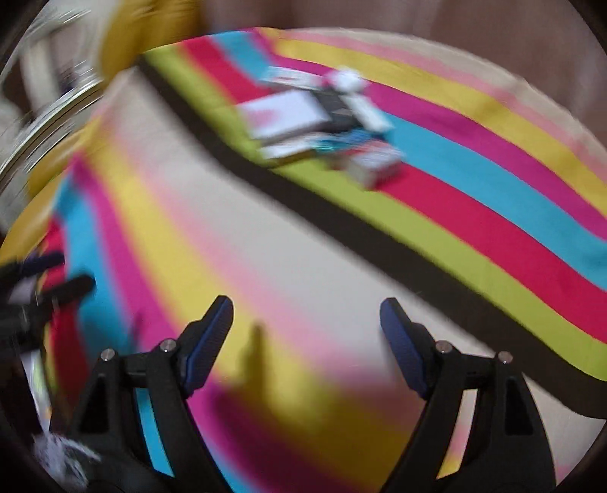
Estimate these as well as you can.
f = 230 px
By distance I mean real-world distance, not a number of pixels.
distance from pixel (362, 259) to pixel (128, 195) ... 27.1 centimetres
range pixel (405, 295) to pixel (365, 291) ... 2.9 centimetres
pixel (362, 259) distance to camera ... 16.6 centimetres
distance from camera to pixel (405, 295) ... 14.6 centimetres
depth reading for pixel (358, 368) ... 11.8 centimetres
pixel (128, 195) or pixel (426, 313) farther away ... pixel (128, 195)
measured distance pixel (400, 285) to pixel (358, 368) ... 6.5 centimetres
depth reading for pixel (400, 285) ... 15.1 centimetres
